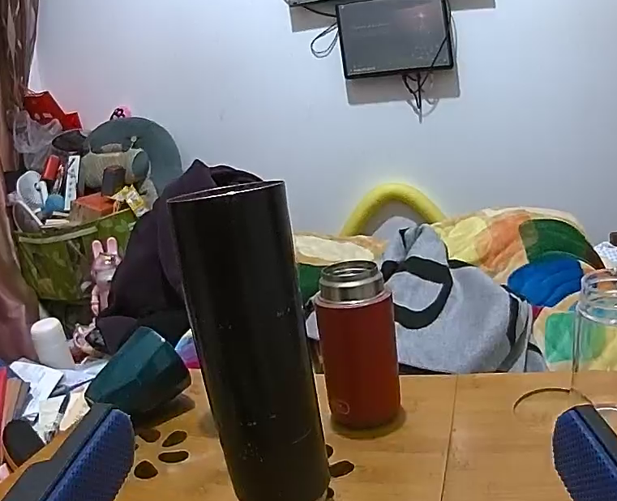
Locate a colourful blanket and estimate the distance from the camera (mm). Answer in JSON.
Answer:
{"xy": [554, 260], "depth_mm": 882}

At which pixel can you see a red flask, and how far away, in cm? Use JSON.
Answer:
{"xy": [357, 345], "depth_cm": 37.3}

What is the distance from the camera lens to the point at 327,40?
1810 millimetres

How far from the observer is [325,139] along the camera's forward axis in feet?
6.353

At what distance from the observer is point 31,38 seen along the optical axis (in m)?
2.060

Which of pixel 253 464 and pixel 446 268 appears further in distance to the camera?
pixel 446 268

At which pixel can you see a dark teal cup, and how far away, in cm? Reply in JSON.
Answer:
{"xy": [140, 374], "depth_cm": 42.6}

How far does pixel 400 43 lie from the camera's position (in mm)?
1675

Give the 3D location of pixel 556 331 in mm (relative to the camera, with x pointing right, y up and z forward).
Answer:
(354, -115, 649)

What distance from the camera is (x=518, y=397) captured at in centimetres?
39.5

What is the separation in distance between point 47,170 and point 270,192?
2.132 metres

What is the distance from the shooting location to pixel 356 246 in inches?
47.57

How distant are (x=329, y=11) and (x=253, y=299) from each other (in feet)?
5.876

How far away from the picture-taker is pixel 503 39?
1619 millimetres

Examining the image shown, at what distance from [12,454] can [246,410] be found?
65.4 centimetres

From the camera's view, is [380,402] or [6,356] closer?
[380,402]

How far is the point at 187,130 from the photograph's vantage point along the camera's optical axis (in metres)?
2.087

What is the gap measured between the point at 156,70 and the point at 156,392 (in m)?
1.927

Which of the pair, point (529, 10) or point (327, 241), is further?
point (529, 10)

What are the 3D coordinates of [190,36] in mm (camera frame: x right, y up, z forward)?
(-509, 909, 1953)
